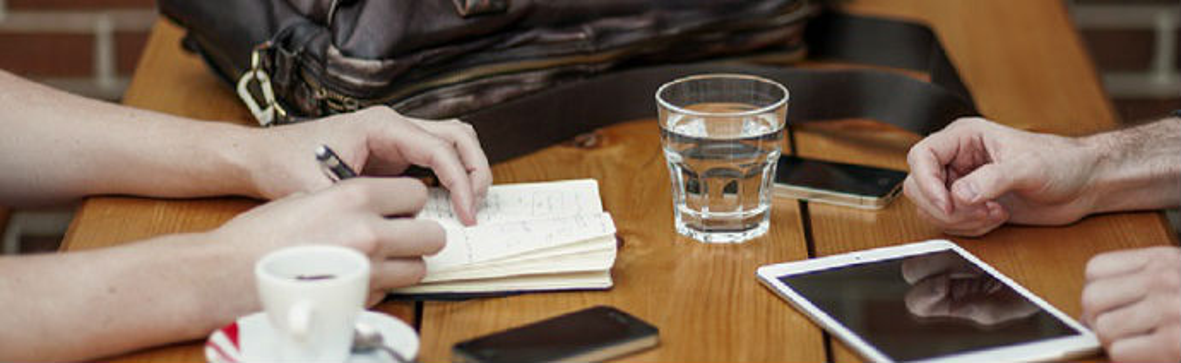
Please tell me the depth of the glass of water at pixel (721, 153) as seen from the camera. Answer in a sentence. -> The glass of water at pixel (721, 153) sits about 1.37 metres away.
From the camera, how far is the black smartphone at pixel (837, 182)? Answer in a sentence. -> It's 1.48 metres away.
Camera distance of the bag buckle? Answer in a sentence. -> The bag buckle sits about 1.55 metres away.
distance from the black smartphone at pixel (837, 182) to the bag buckle at pixel (264, 88)? Tell me briefly. -> About 0.41 metres.
What distance separates the open notebook from the camera? Answer in a sentence. -> It's roughly 1.31 metres from the lens.
